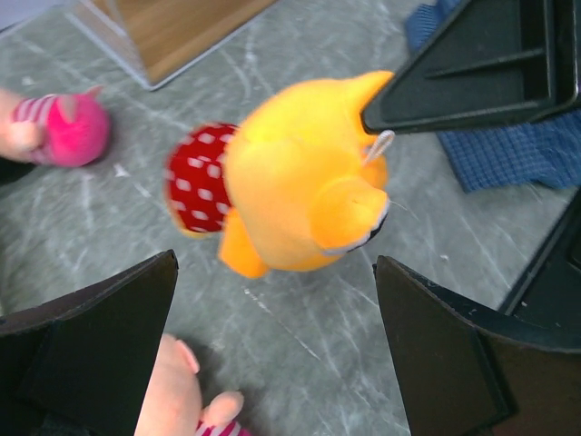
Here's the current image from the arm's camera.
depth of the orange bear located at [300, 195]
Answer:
about 17 cm
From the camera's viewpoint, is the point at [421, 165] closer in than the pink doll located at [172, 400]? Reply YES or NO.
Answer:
NO
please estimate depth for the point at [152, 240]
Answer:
about 39 cm
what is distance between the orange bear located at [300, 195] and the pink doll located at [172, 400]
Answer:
about 20 cm
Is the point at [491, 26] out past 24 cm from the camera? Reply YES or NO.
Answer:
NO
